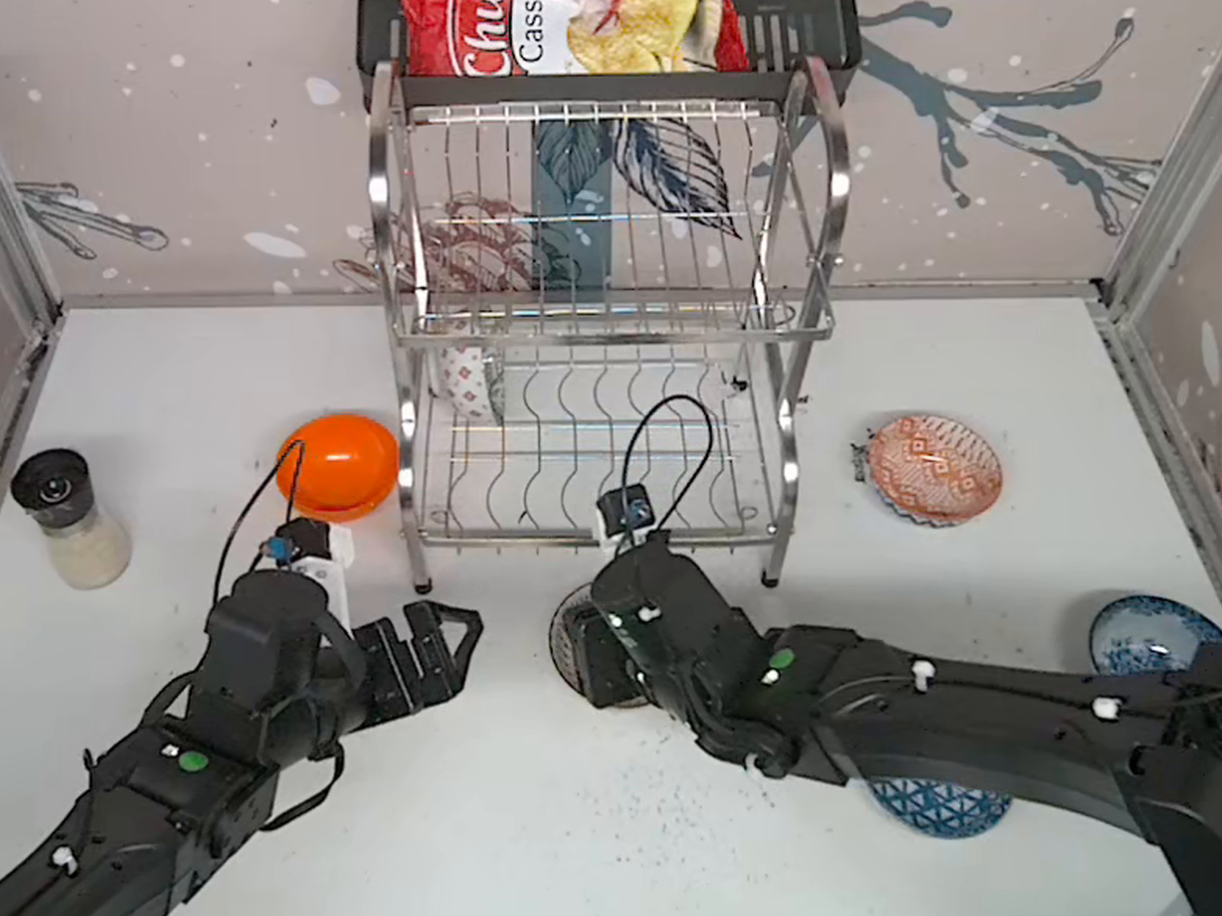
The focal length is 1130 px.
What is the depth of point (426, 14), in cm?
91.9
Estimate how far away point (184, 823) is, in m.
0.579
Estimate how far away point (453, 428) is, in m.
1.092
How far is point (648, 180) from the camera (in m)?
1.197
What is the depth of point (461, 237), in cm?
124.2
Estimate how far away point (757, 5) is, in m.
0.977
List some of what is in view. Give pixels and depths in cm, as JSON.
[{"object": "salt grinder with black cap", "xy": [56, 493], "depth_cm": 94.2}]
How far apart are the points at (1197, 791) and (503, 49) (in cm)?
69.5
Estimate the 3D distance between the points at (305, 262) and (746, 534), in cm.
58.2
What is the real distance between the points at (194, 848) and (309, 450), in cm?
50.2
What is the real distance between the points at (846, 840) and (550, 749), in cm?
23.5
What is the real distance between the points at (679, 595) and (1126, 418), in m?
0.719
